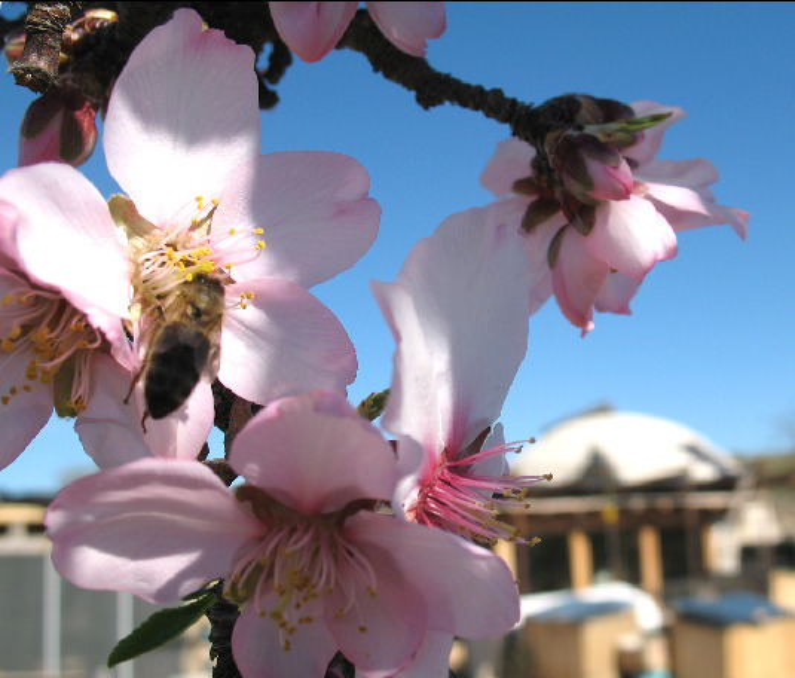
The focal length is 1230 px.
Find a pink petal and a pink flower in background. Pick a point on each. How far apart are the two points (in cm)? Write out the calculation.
Pink petal: pixel (456, 327), depth ≈ 10.5 cm
Pink flower in background: pixel (220, 237), depth ≈ 10.6 cm
Offset in the image plane ≈ 2.2 cm
Depth offset = 10.6 − 10.5 = 0.1 cm
Distance = √(offset in the image plane² + depth offset²) = √(2.2² + 0.1²) = 2.2 cm
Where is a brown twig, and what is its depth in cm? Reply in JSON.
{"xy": [445, 82], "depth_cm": 11.8}
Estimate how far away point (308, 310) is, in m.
0.105
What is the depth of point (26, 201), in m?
0.101
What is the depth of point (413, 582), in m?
0.102
